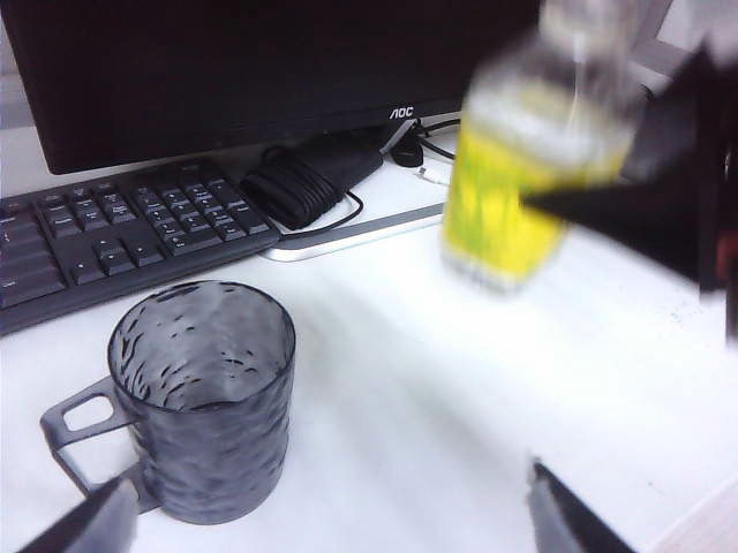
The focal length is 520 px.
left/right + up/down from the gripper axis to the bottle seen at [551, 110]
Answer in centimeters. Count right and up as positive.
(7.3, 3.8)
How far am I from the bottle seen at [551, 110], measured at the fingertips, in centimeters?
16.4
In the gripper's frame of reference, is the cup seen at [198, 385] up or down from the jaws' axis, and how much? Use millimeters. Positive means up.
-115
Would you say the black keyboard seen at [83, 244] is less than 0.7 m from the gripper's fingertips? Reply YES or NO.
YES
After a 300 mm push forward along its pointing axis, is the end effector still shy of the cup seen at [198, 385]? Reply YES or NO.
NO
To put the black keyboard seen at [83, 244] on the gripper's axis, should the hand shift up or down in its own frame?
down
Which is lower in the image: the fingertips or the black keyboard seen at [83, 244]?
the fingertips
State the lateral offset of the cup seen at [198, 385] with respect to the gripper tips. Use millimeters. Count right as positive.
-92
